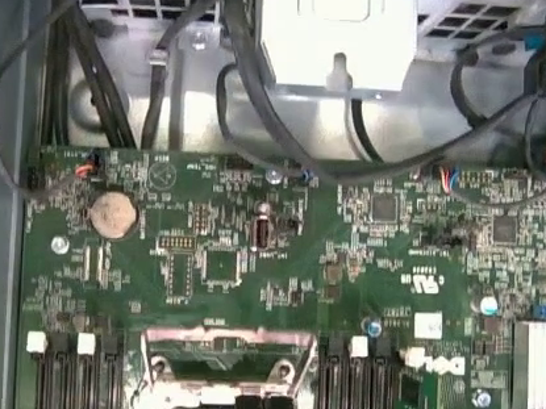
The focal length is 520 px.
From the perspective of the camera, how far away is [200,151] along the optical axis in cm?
24.9

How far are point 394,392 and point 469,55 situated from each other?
0.509 feet

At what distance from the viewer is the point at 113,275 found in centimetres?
22.7

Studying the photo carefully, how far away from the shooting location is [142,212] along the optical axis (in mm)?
231

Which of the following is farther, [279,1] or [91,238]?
[91,238]

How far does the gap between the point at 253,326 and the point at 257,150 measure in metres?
0.082

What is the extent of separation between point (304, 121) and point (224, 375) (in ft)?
0.412

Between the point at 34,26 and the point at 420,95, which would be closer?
the point at 34,26

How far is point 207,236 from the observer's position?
23.4 centimetres

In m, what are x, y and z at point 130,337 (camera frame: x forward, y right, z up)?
(0.227, -0.063, -0.059)

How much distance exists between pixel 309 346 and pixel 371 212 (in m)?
0.068

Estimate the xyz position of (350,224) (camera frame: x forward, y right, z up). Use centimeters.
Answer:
(24.4, 3.5, -0.9)

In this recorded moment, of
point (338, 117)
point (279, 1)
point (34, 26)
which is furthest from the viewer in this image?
point (338, 117)

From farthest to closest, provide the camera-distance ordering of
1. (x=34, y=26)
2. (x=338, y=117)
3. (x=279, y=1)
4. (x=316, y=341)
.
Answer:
1. (x=338, y=117)
2. (x=316, y=341)
3. (x=34, y=26)
4. (x=279, y=1)

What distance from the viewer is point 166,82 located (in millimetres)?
250

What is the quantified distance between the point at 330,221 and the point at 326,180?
0.026 m

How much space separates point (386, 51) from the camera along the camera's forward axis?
16.4cm

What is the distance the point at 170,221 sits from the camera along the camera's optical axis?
0.762 ft

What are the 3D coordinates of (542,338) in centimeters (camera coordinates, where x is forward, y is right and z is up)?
(24.2, 12.1, -6.0)

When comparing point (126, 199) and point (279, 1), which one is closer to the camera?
point (279, 1)

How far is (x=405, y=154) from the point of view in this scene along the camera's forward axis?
26.3 cm

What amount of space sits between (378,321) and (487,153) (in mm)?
101

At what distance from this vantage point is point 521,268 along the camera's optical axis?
253mm
